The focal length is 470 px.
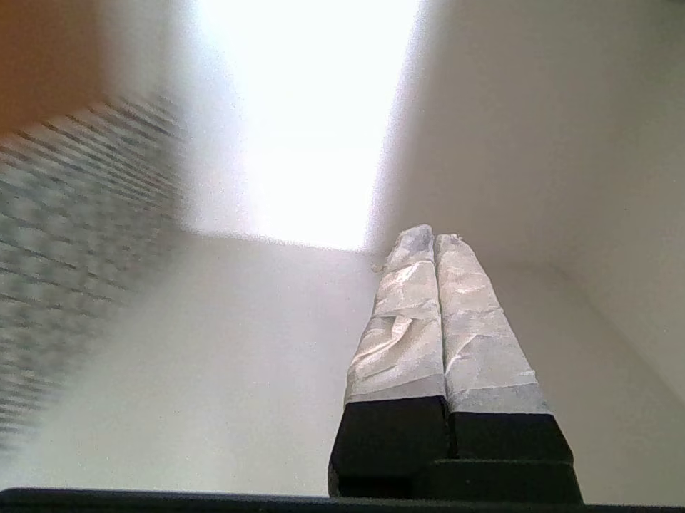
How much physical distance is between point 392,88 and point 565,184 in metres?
0.351

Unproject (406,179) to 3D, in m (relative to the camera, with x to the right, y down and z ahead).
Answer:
(0.108, -0.127, 0.762)

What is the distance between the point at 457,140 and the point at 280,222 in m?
0.320

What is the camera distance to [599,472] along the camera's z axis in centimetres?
42.7

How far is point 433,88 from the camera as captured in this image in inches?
28.10

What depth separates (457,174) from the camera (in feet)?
2.513

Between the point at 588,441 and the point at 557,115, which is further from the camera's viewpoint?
the point at 557,115

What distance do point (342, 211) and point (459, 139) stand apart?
0.226 meters

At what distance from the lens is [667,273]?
0.612 meters

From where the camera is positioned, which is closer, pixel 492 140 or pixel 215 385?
pixel 215 385

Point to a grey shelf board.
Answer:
[213, 370]

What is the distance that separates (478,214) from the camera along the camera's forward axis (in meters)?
0.795

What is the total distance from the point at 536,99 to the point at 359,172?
0.312 m

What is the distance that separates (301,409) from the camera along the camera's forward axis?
0.442m

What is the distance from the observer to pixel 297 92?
70.1cm

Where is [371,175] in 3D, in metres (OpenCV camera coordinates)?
(0.050, -0.132, 0.754)

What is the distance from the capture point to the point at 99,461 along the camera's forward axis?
14.34 inches

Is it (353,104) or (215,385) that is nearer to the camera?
(215,385)
